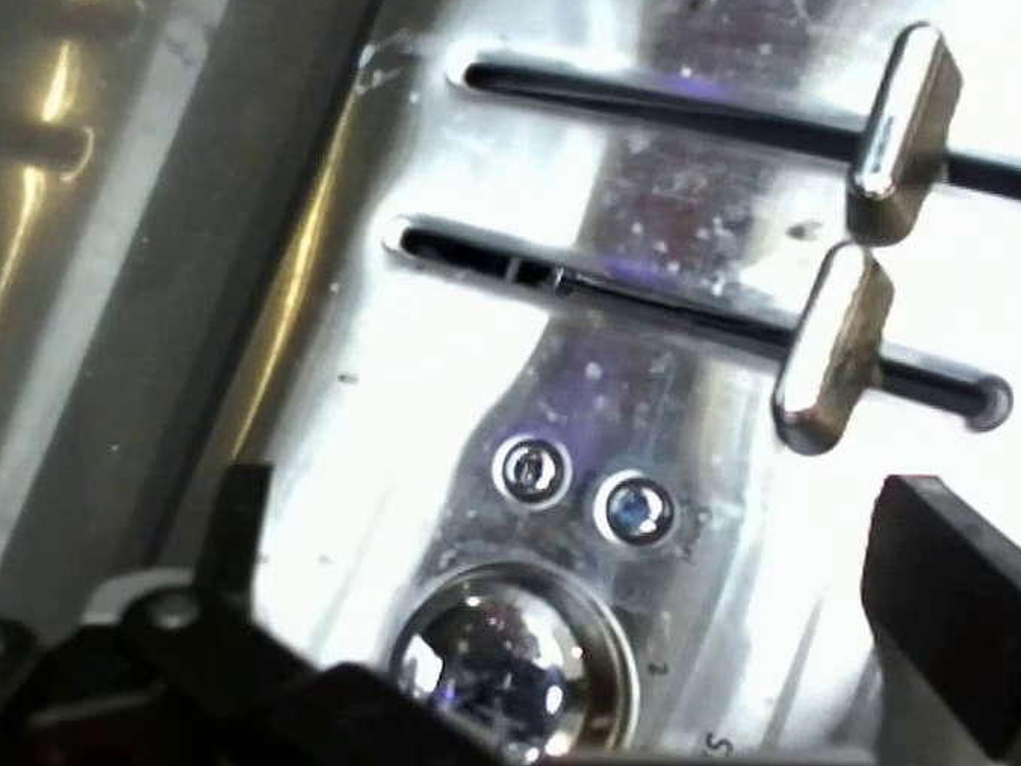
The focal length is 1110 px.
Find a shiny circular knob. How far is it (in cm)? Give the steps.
Location: (512, 656)
Opposite edges: (427, 599), (627, 730)
Size in pixels = √((627 - 427)² + (730 - 599)²) = 239 px
Actual size ≈ 3.8 cm
Distance from the camera = focal length × actual size / size in pixels = 1110 × 3.8 / 239 = 17.6 cm
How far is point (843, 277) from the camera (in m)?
0.161
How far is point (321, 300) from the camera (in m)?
0.224
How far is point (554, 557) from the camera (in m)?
0.189
